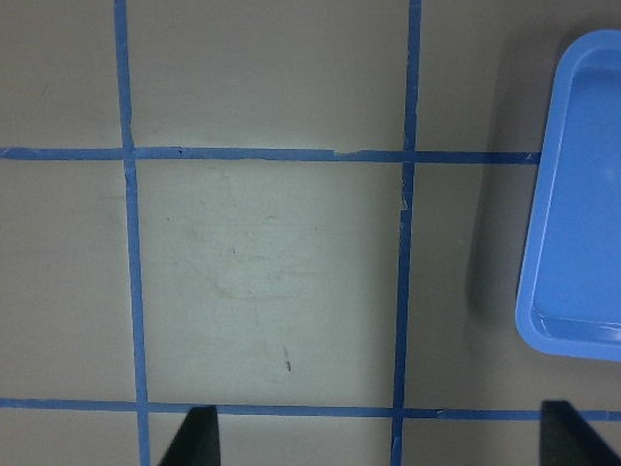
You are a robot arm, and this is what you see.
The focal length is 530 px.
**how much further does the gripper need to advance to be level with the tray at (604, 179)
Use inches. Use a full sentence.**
Depth-wise, along the approach, the tray at (604, 179) lies in front of the fingers by 11.8 in.

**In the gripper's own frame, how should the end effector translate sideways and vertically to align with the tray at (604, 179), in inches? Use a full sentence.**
The sideways and vertical offset from the gripper's axis to the tray at (604, 179) is 8.5 in right and 2.5 in up.

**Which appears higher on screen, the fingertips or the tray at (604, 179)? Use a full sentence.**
In the photo, the tray at (604, 179) appears higher than the fingertips.

